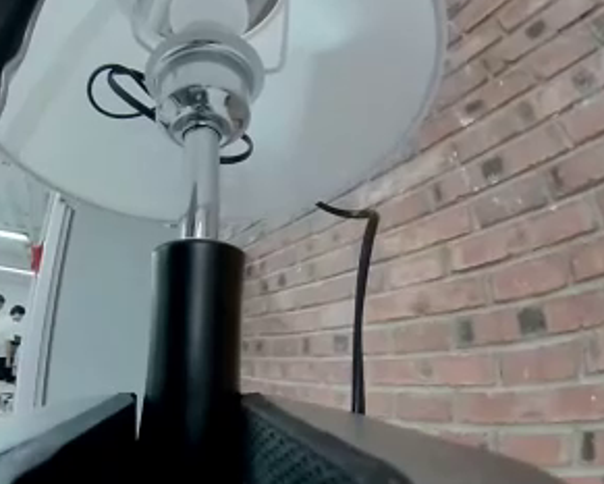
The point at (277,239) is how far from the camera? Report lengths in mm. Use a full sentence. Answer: The point at (277,239) sits 918 mm from the camera.
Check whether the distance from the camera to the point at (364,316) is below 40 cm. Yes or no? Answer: No.
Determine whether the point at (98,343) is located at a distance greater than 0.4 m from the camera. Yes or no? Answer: Yes.
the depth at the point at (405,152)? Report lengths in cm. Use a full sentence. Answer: The z-distance from the camera to the point at (405,152) is 64.6 cm.
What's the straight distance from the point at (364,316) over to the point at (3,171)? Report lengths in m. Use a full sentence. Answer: Taking depth into account, the point at (364,316) and the point at (3,171) are 3.752 m apart.
